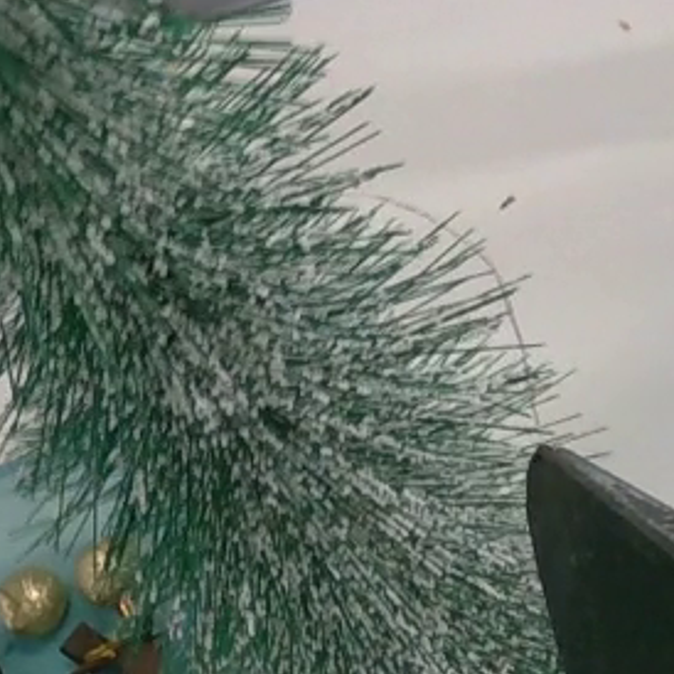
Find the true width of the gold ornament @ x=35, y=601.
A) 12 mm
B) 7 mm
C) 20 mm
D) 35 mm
D) 35 mm
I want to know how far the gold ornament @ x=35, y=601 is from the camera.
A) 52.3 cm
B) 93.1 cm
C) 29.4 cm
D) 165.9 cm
A) 52.3 cm
